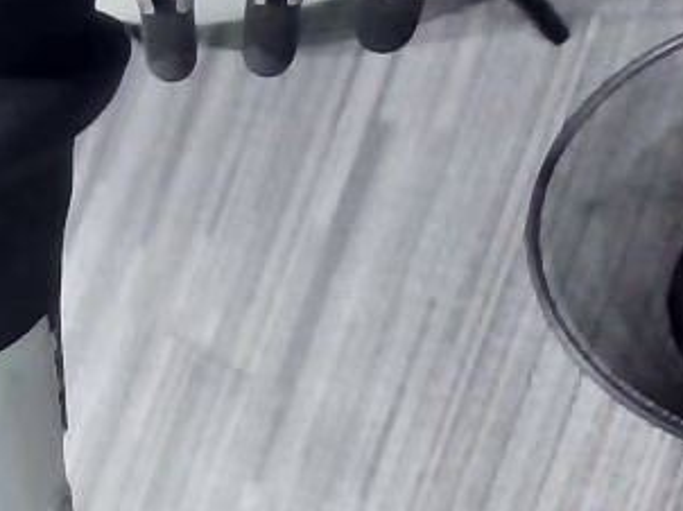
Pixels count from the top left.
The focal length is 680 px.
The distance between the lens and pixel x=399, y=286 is 73.7 cm.
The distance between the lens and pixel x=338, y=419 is 73.3 cm.
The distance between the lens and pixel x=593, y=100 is 44.1 cm.
